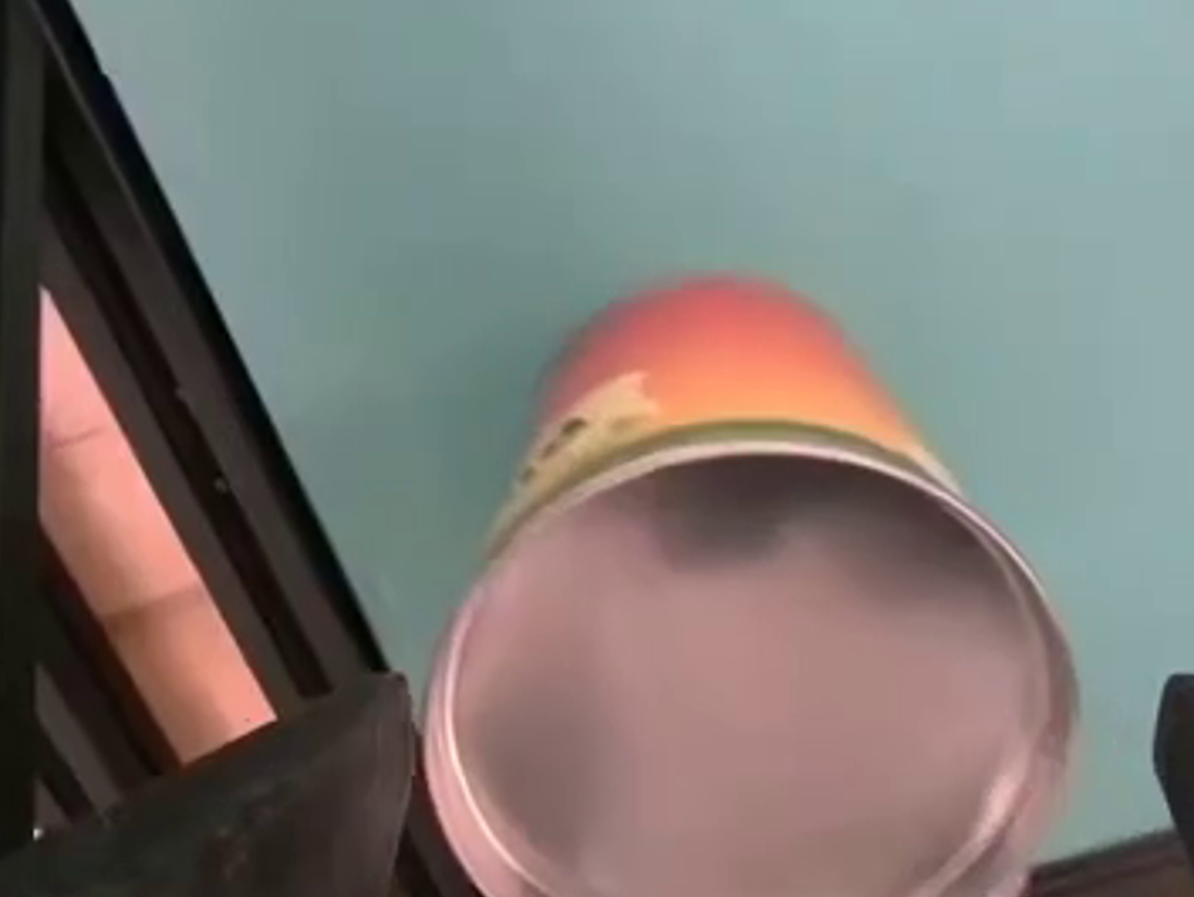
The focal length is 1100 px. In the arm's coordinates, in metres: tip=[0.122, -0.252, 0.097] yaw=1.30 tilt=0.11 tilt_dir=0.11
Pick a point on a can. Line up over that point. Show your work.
Can: pixel (753, 692)
Where the gripper would land: (781, 670)
Error right in the image ≈ -0.002 m
Error up in the image ≈ -0.003 m
Image right, in the arm's axes = (cos(yaw), sin(yaw)) = (cos(1.30), sin(1.30)) = (0.267, 0.964)
Image up, in the arm's axes = (-sin(yaw), cos(yaw)) = (-0.964, 0.267)
Move = error right * image right + error up * image up = -0.002 * (0.267, 0.964) + (-0.003) * (-0.964, 0.267) = (0.002, -0.003) m
New position = tip + move = (0.122, -0.252) + (0.002, -0.003) = (0.124, -0.255) m
Distance to move = sqrt(0.002^2 + (-0.003)^2) = 0.004 m
Already lined up (within 0.02 m)? 0.004 < 0.02, so yes
